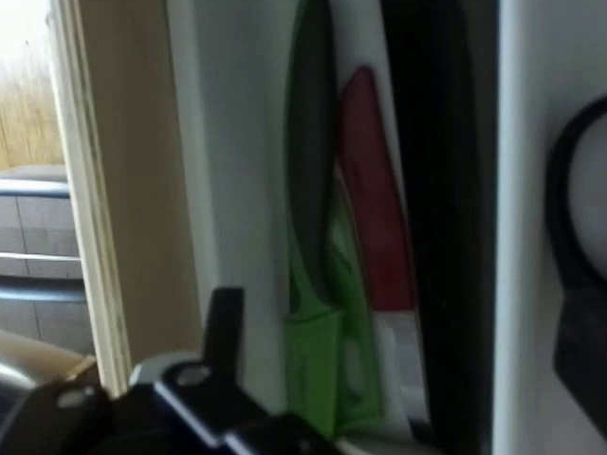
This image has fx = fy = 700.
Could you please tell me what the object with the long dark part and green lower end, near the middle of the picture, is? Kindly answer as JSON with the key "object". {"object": "knife"}
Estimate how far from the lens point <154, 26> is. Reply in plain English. Seen from the camera, point <154, 26> lies at a depth of 0.204 m.
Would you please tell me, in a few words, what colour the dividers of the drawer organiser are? White or pale grey
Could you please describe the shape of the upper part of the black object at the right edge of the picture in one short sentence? It is a rounded, open loop.
